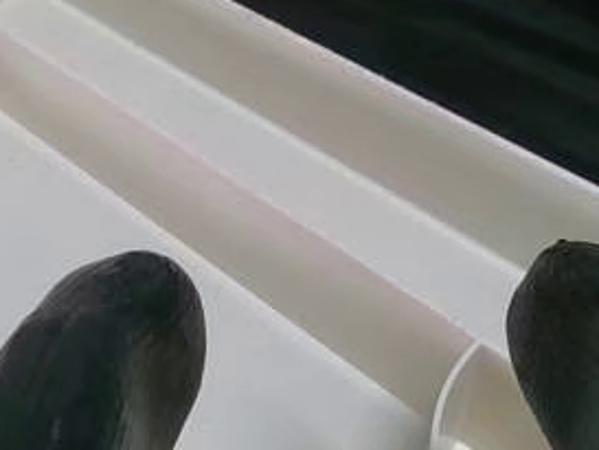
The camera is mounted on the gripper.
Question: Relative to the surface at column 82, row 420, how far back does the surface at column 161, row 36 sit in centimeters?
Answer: 18.7 centimeters.

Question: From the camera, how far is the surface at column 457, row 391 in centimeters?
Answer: 15.8 centimeters.

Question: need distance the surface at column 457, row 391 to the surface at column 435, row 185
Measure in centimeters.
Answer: 6.3 centimeters.

